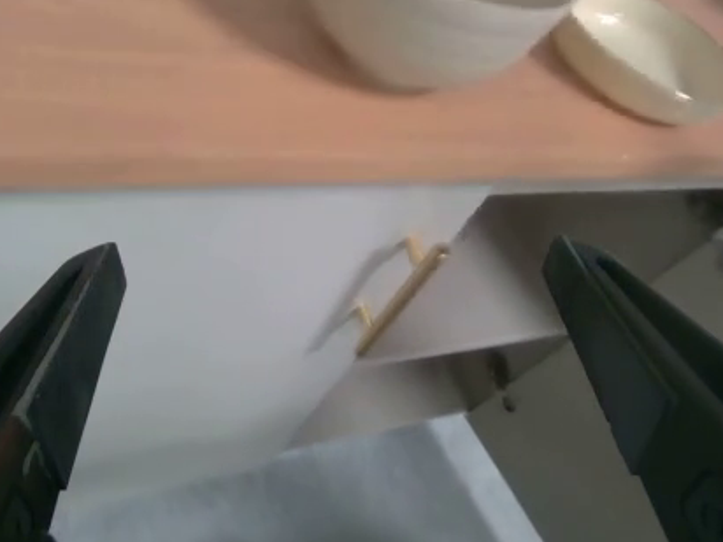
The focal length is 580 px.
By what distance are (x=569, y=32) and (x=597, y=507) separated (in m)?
0.689

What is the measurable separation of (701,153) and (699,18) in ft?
0.886

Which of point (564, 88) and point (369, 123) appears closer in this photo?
point (369, 123)

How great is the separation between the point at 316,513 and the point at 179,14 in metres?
0.857

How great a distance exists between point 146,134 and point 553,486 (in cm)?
86.6

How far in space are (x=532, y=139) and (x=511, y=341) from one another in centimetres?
49.3

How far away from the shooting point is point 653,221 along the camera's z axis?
27.86 inches

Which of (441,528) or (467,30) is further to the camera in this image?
(441,528)

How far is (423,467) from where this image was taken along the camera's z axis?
1.053 m

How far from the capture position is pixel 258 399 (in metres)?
0.558

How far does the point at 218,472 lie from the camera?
0.760m

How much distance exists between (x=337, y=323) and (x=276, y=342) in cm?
5.2

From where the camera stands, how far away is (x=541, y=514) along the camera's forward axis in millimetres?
918

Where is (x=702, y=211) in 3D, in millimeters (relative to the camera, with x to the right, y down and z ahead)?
(361, -63, 655)

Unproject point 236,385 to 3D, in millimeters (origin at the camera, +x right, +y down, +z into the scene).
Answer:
(-112, 101, 499)

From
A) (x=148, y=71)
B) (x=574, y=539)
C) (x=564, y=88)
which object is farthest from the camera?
(x=574, y=539)

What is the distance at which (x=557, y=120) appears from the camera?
0.319 metres

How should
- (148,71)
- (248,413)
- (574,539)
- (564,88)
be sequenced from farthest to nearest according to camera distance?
(574,539)
(248,413)
(564,88)
(148,71)

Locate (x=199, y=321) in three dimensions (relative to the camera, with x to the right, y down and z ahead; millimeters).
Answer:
(-106, 33, 362)

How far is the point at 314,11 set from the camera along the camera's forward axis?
28.2 centimetres

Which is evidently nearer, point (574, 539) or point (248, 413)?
point (248, 413)

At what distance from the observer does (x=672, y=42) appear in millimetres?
466

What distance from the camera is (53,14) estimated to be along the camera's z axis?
207 mm
